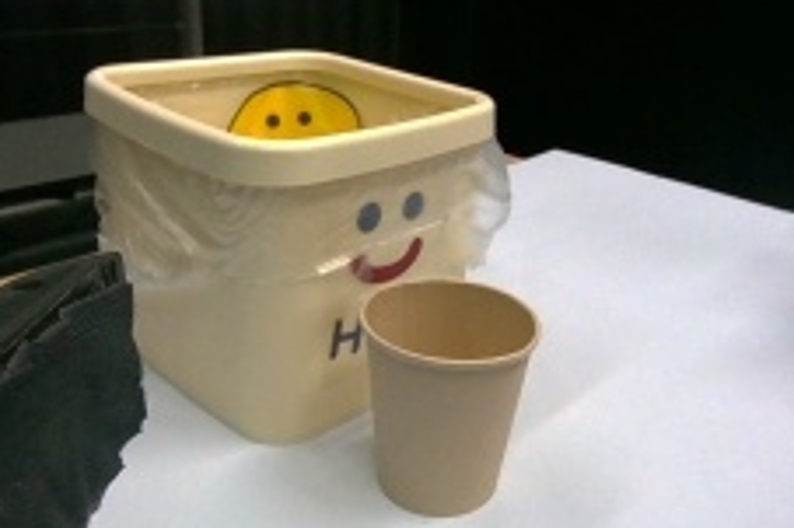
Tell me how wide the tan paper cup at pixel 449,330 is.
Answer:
about 5.7 cm
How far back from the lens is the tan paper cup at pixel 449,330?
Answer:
about 34.9 cm
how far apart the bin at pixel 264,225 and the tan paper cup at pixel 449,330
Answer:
about 9.8 cm
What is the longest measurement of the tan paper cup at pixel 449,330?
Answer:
about 9.9 cm
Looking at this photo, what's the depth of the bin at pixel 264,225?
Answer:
about 30.8 cm
